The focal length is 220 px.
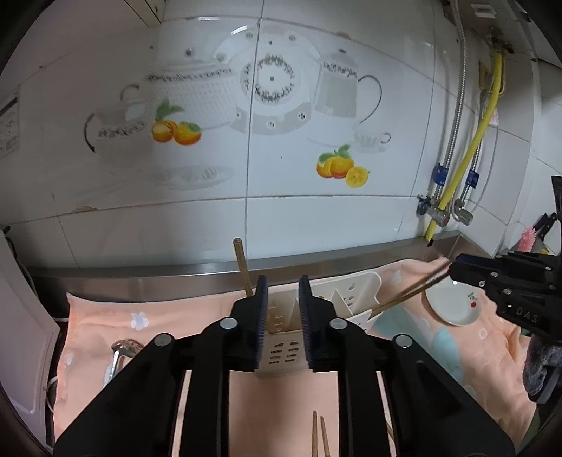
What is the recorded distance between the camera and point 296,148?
0.920 ft

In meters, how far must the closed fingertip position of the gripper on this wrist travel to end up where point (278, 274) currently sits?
0.226

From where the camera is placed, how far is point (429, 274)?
46.8cm

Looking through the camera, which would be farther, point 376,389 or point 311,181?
point 311,181

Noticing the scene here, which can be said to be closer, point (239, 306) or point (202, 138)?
point (239, 306)

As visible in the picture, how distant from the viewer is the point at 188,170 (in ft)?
0.829

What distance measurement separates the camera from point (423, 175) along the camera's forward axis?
373 millimetres

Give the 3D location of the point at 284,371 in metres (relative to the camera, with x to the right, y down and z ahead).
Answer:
(0.002, 0.222, 0.280)

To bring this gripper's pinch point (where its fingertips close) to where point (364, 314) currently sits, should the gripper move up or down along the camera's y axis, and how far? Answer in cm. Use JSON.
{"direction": "down", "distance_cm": 7.1}

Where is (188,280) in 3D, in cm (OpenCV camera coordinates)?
(-14.6, 8.3, 30.7)

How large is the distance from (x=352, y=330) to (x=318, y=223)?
0.945ft

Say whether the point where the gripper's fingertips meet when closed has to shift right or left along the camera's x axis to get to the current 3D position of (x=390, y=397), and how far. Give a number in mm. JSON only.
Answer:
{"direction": "right", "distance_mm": 36}

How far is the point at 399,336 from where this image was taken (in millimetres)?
66

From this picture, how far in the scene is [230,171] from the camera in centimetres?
27.1

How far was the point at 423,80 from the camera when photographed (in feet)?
0.859

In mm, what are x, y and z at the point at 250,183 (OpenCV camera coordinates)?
(-44, -59, 288)

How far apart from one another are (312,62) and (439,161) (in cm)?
34.4

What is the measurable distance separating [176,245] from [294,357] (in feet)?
0.776

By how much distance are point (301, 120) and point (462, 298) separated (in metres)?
0.578

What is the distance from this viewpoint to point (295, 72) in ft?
0.731

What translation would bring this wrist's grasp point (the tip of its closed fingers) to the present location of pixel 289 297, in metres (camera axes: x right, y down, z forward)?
(0.009, 0.058, 0.143)

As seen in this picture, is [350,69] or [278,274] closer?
[350,69]

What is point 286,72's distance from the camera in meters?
0.221

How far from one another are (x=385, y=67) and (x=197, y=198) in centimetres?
34.8

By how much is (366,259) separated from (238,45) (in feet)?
1.374

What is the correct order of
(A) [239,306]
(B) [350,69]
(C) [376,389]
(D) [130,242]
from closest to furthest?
(C) [376,389], (A) [239,306], (B) [350,69], (D) [130,242]

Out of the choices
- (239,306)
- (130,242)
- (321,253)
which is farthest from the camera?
(321,253)
